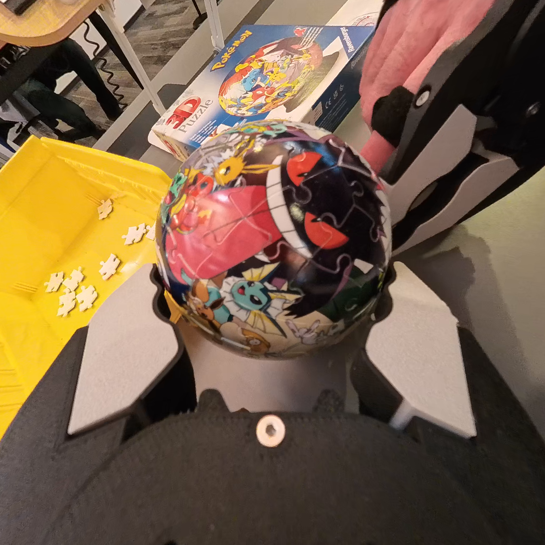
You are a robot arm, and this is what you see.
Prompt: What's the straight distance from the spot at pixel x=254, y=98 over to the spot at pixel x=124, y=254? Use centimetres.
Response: 24.1 cm.

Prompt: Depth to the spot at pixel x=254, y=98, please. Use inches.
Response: 9.5 in.

